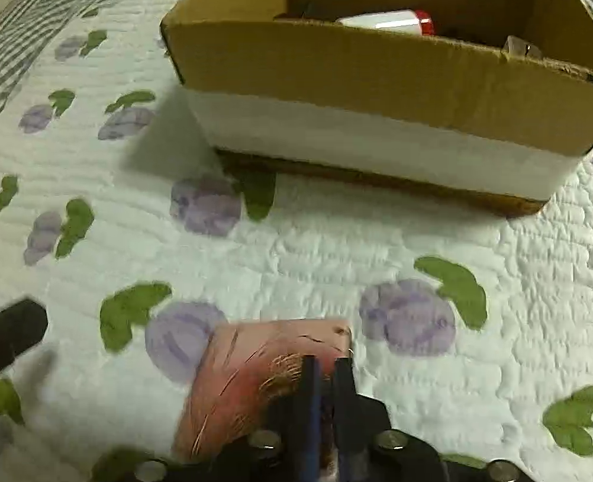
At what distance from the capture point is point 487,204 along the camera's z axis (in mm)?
195

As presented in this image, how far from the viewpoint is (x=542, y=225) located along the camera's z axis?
0.613 feet

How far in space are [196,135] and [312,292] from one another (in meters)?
0.138

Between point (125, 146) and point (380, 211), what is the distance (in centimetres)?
18.6

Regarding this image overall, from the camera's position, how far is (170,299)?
18.1 cm

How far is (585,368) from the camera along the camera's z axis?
13.2 centimetres

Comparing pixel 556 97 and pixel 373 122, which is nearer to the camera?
pixel 556 97

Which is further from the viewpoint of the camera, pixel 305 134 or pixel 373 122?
pixel 305 134

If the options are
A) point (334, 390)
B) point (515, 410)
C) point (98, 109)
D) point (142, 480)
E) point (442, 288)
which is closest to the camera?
point (142, 480)

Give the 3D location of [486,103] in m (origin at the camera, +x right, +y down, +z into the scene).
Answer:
(0.078, -0.059, 0.131)

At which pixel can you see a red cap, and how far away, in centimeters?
[426, 23], 24.2 centimeters

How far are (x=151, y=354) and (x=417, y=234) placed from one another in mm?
153

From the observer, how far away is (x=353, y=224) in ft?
0.661

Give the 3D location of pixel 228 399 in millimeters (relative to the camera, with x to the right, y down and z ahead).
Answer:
(-28, 64, 136)

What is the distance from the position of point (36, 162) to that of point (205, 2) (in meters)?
0.208

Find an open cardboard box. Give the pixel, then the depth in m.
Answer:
[384, 70], 0.133 m

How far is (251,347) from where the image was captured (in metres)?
0.152

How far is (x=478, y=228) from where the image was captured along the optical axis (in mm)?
192

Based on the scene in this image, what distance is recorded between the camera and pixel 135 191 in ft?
0.721
